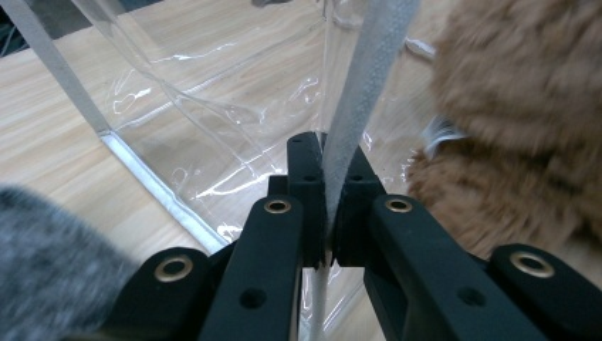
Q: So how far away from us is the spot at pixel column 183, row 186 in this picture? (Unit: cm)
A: ~19.7 centimetres
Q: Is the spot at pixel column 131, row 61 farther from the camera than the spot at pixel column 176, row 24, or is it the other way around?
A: the spot at pixel column 176, row 24
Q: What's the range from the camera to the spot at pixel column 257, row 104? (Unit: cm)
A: ~24.9 centimetres
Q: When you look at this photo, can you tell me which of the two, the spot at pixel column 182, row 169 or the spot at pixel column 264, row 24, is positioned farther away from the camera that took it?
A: the spot at pixel column 264, row 24
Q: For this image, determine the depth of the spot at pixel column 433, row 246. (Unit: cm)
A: ~6.2 centimetres
